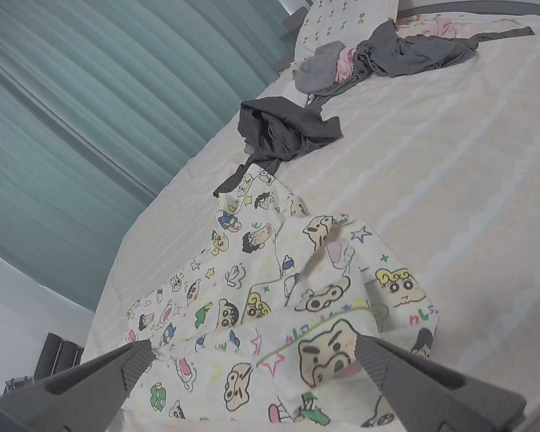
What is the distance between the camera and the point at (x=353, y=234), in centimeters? Somewhere near 24.9 centimeters.
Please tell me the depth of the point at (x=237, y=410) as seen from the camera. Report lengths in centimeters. I'd say 16.3 centimeters.
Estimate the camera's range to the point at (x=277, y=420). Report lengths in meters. Roughly 0.143 meters.
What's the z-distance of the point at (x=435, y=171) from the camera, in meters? The camera is 0.222 meters from the point at (x=435, y=171).
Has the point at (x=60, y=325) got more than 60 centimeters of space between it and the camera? yes
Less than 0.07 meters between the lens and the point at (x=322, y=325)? no
